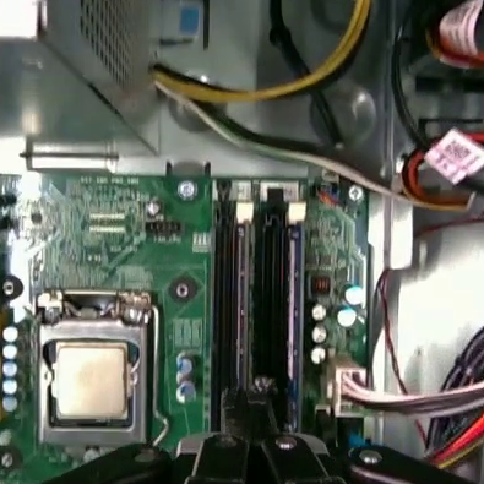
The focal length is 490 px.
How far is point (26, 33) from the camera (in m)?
0.07
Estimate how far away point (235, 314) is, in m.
0.21
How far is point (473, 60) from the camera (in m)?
0.15
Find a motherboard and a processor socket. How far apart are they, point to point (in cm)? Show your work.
Motherboard: at (28, 325), depth ≈ 20.8 cm
Processor socket: at (91, 370), depth ≈ 20.4 cm
Offset in the image plane ≈ 3.3 cm
Depth offset = 20.8 - 20.4 = 0.4 cm
Straight-line distance = √(offset in the image plane² + depth offset²) = √(3.3² + 0.4²) = 3.3 cm
